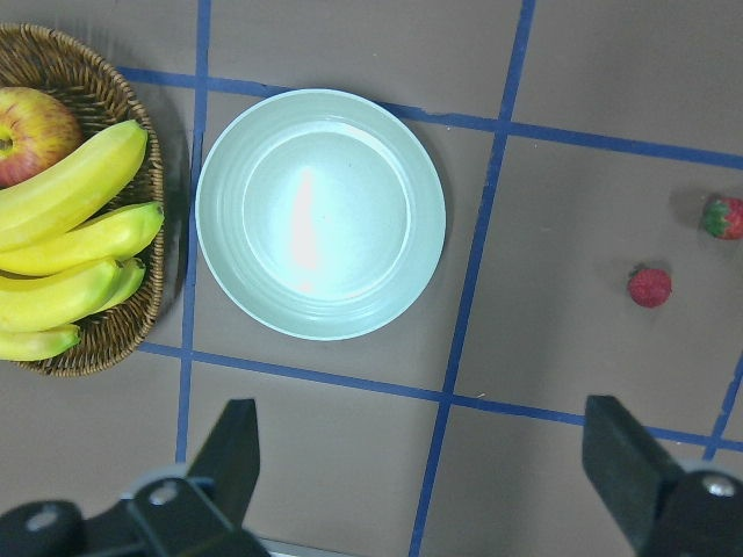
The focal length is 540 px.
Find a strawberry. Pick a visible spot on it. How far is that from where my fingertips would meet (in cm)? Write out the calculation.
Where the fingertips would meet: pixel (419, 408), depth ~ 15.9 cm
Strawberry: pixel (648, 284), depth ~ 42.0 cm
Forward = object depth - fingertip depth = 42.0 - 15.9 = 26.1 cm
Right of the fingertips ~ 19.6 cm
Down from the fingertips ~ -3.2 cm
Distance = sqrt(forward**2 + right**2 + down**2) = sqrt(26.1**2 + 19.6**2 + (-3.2)**2) = 32.8 cm
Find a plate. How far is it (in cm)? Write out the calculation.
Position in the image: (320, 214)
Opposite edges: (320, 89), (320, 339)
Size in the image = 339 - 89 = 250 px
Real size ~ 19.7 cm
Distance = focal length * real size / size in the image = 540 * 19.7 / 250 = 42.6 cm
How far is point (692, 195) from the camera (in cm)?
42.2
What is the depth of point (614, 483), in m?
0.125
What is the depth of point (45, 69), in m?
0.416
